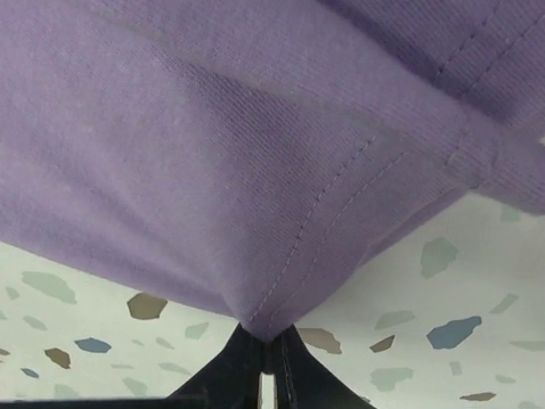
- In which direction and by how much should the end effector translate sideways to align with the lavender cloth at pixel (x=211, y=148), in centimeters? Roughly is fine. Tell me briefly.
- Just about 1 centimetre left.
